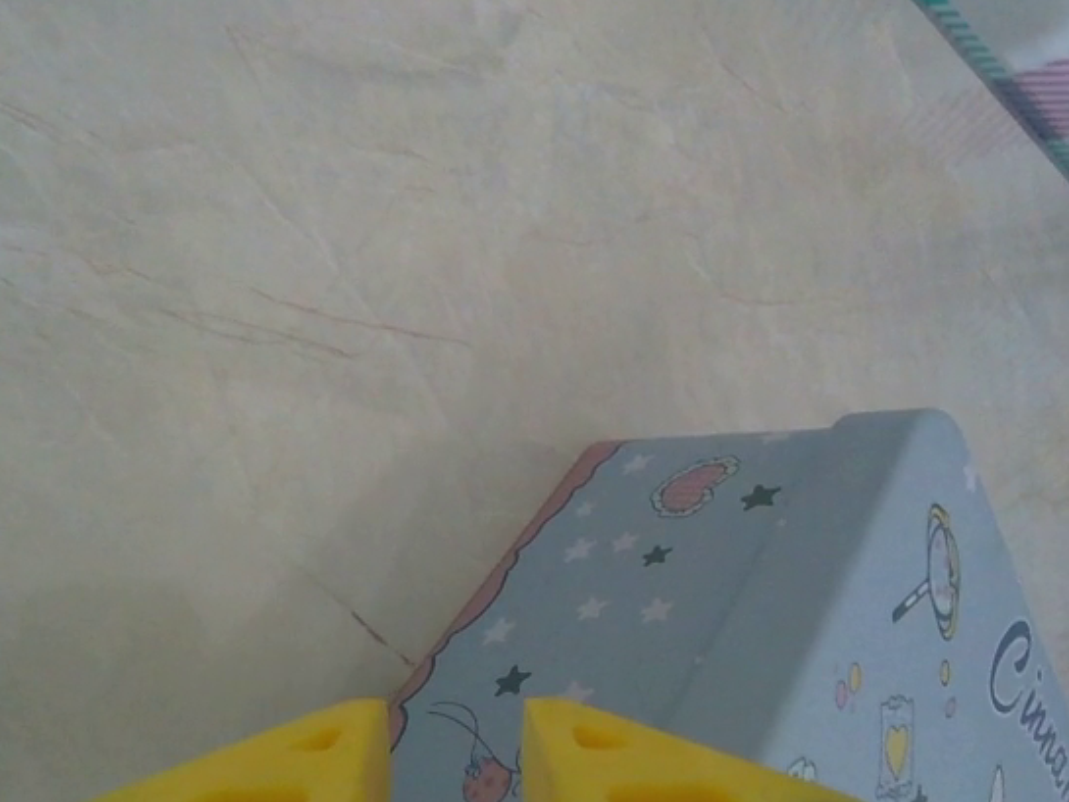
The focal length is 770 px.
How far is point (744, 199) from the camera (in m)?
0.231
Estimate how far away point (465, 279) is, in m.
0.163
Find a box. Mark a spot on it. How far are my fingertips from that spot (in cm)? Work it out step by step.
Where the fingertips would meet: at (456, 739), depth ≈ 9.3 cm
Box: at (789, 601), depth ≈ 11.0 cm
Ahead = object depth − fingertip depth = 11.0 − 9.3 = 1.7 cm
Right of the fingertips ≈ 4.8 cm
Down from the fingertips ≈ -1.3 cm
Straight-line distance = √(ahead² + right² + down²) = √(1.7² + 4.8² + (-1.3)²) = 5.3 cm
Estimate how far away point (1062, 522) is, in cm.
41.3
